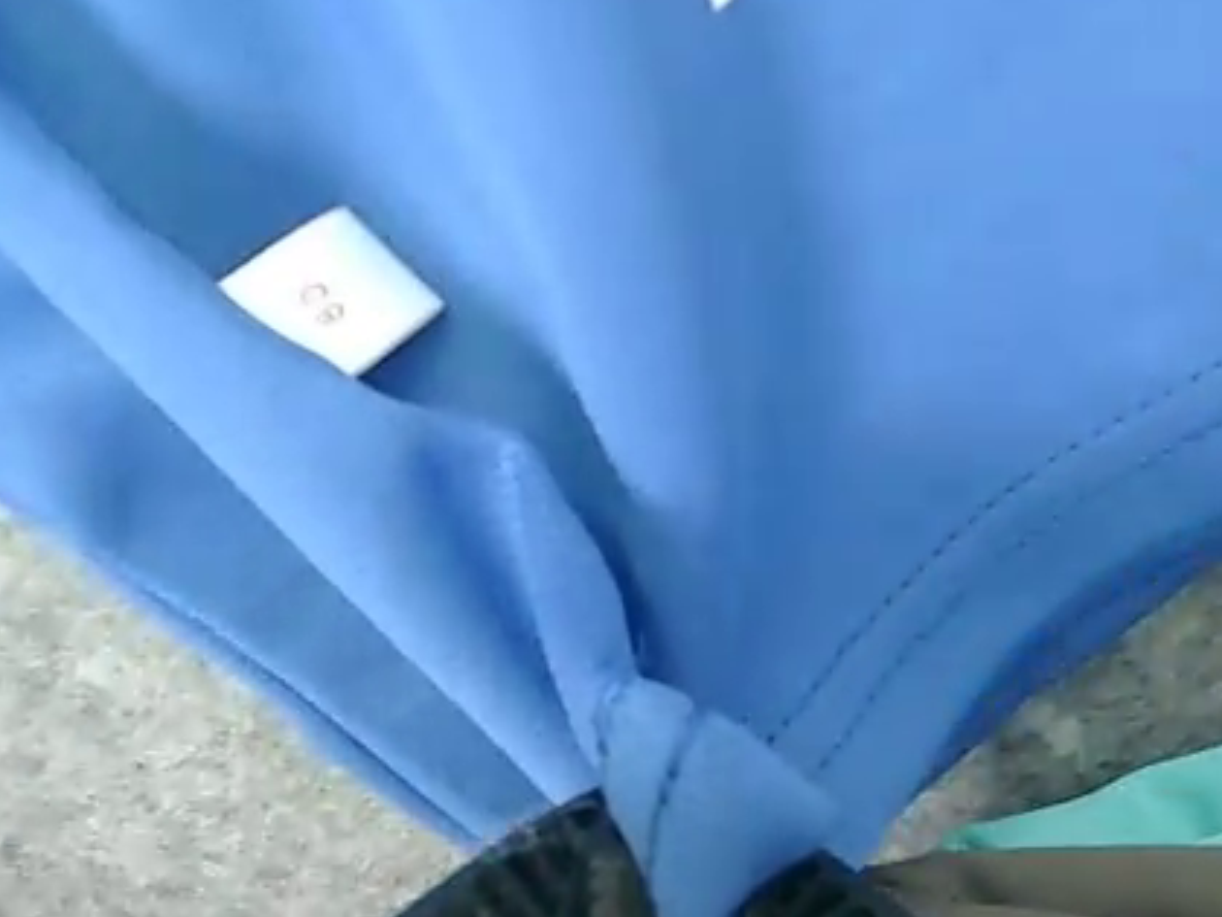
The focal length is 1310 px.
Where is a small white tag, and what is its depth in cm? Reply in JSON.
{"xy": [333, 286], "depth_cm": 14.1}
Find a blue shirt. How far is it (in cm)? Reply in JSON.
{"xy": [772, 347], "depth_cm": 14.3}
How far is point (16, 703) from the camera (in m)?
0.175
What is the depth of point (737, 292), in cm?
13.9
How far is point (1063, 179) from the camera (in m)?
0.138
